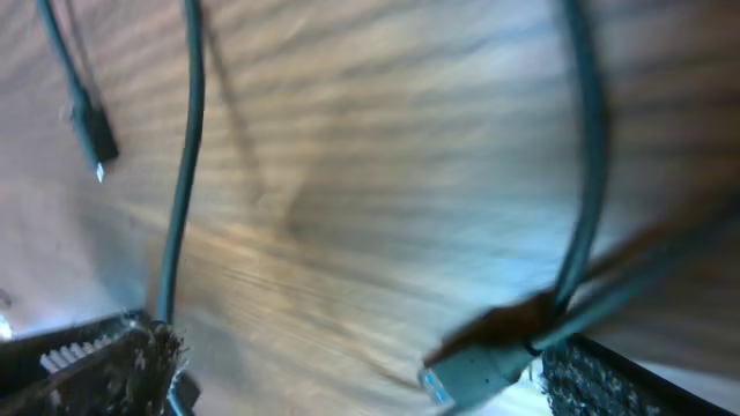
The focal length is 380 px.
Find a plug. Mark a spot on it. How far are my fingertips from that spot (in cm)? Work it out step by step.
Where the fingertips would meet: at (366, 343), depth: about 9.5 cm
Plug: at (94, 128), depth: about 15.1 cm
Ahead = object depth - fingertip depth = 15.1 - 9.5 = 5.6 cm
Right of the fingertips: about -11.0 cm
Down from the fingertips: about -6.6 cm
Distance = sqrt(ahead^2 + right^2 + down^2) = sqrt(5.6^2 + (-11.0)^2 + (-6.6)^2) = 14.0 cm
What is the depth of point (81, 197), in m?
0.209
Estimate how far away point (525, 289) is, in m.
0.093
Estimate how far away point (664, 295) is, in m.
0.077
